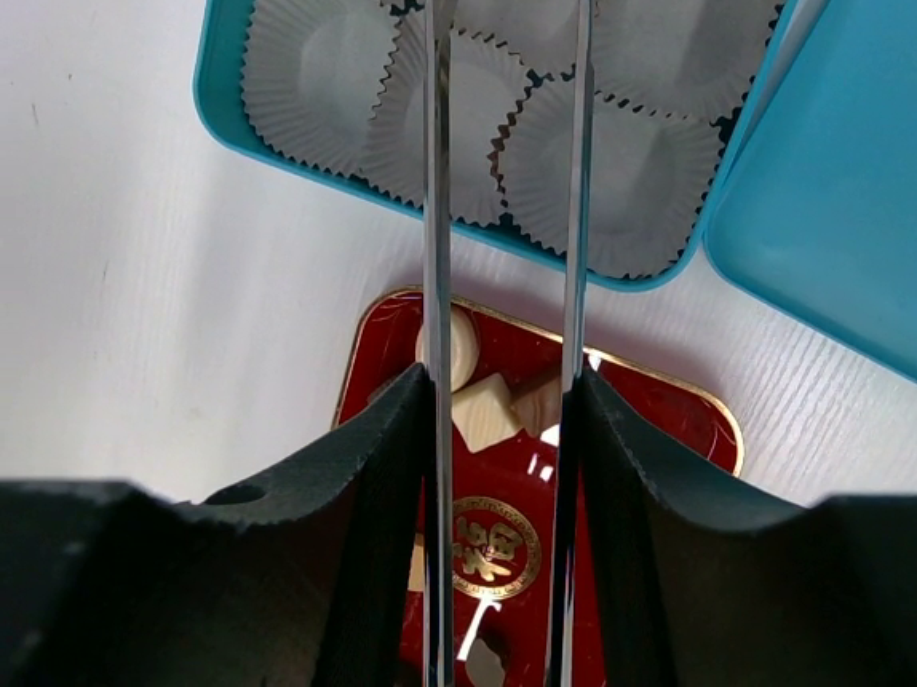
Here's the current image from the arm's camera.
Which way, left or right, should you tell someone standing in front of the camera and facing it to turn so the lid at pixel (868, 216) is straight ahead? Left
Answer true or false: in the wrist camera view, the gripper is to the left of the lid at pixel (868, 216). True
